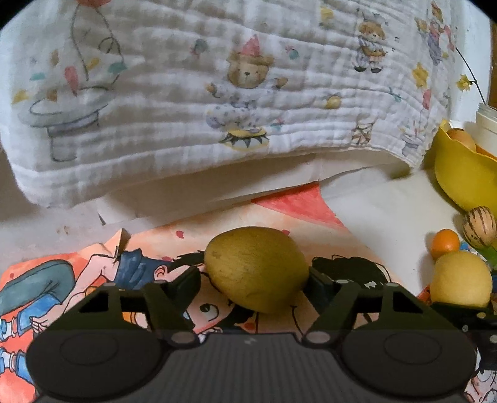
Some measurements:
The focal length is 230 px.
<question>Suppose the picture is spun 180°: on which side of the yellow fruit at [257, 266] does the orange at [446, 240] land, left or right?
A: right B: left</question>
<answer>B</answer>
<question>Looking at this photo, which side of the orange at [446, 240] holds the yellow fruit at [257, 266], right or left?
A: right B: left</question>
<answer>B</answer>
